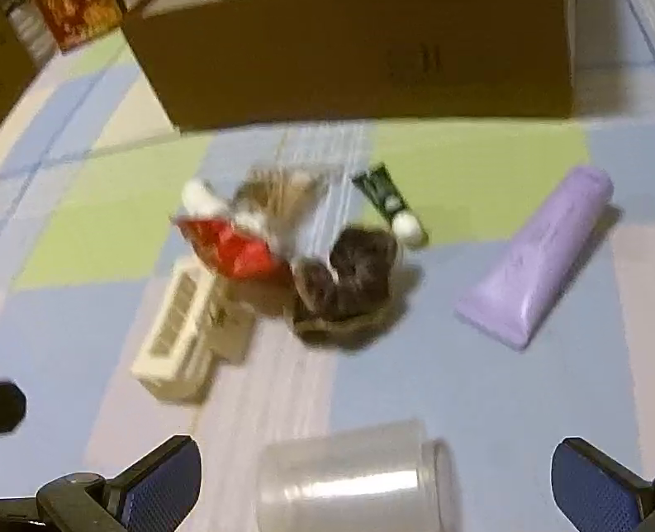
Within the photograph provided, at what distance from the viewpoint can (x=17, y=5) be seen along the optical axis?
1.438 m

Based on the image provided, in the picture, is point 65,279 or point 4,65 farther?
point 4,65

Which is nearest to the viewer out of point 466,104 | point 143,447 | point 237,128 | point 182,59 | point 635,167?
point 143,447

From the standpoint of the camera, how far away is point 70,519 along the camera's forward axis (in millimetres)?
79

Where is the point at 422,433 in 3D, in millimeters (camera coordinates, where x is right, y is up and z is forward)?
(39, -70, 250)

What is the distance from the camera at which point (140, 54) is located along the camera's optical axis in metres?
0.470

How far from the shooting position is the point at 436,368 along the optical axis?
0.970 feet

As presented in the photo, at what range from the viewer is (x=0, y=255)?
1.630 ft

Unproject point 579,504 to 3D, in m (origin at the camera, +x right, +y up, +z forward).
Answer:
(0.050, -0.048, 0.110)

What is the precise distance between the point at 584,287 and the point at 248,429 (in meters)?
0.187

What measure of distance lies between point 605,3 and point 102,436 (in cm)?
52.3

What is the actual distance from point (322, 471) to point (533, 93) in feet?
0.917

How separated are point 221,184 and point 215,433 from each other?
0.212m

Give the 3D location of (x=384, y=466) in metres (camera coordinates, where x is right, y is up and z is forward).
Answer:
(0.023, -0.081, 0.242)

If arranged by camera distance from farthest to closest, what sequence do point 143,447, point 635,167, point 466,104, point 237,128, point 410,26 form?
1. point 237,128
2. point 466,104
3. point 410,26
4. point 635,167
5. point 143,447

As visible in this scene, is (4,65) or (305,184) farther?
(4,65)

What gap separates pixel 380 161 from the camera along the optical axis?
419 mm

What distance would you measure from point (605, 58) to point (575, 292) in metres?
0.235

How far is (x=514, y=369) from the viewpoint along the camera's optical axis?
28.1cm

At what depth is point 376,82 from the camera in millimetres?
423

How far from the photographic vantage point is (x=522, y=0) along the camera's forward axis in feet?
1.095

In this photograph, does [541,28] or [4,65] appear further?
[4,65]

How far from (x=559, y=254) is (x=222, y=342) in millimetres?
184
